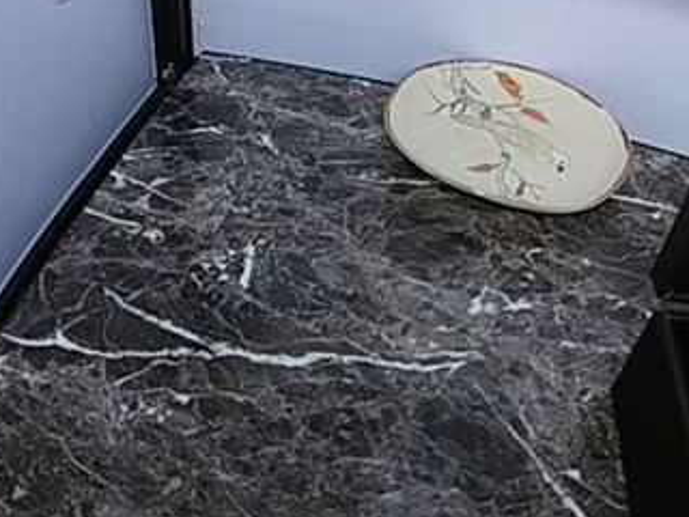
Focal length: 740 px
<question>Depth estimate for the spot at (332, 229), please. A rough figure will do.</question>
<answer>About 51 cm.</answer>
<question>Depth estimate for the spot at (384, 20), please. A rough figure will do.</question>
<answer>About 64 cm.</answer>
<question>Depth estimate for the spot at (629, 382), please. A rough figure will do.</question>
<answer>About 40 cm.</answer>
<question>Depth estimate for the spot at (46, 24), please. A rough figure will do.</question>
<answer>About 49 cm.</answer>
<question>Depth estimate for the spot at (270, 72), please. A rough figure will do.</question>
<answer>About 65 cm.</answer>
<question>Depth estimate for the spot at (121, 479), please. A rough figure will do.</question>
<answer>About 36 cm.</answer>
